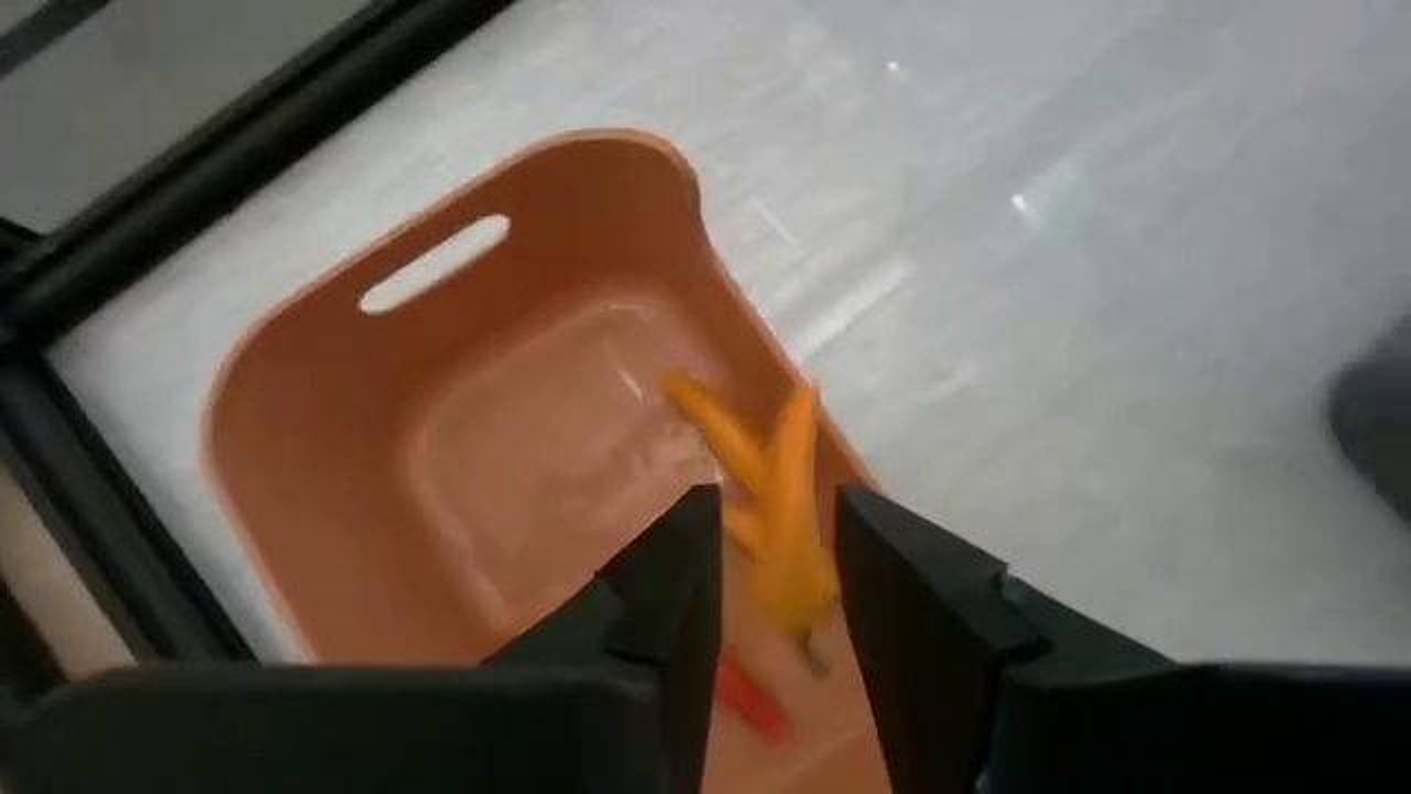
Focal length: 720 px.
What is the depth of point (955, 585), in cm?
7.2
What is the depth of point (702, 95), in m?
0.274
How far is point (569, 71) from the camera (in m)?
0.276
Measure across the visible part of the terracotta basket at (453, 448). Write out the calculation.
Physical span: about 14.4 cm
Edges: (258, 564), (717, 258)
Span in the image = sqrt((717 - 258)^2 + (564 - 258)^2) = 552 px
